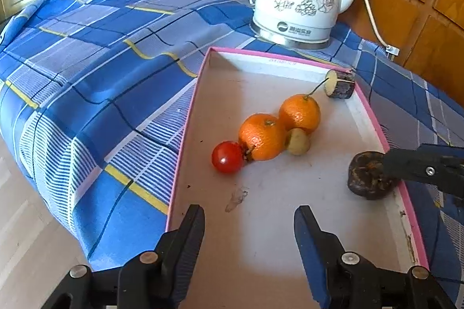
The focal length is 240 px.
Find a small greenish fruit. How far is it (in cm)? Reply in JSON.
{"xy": [297, 141], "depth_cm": 20.7}
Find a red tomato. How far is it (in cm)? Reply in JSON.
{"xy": [227, 156], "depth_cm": 18.2}
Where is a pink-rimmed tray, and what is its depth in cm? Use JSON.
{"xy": [191, 125], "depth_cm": 20.3}
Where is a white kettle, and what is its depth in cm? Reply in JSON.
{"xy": [297, 1], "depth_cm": 32.0}
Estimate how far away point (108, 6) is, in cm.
43.5
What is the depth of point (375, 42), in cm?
47.7
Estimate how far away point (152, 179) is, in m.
0.181
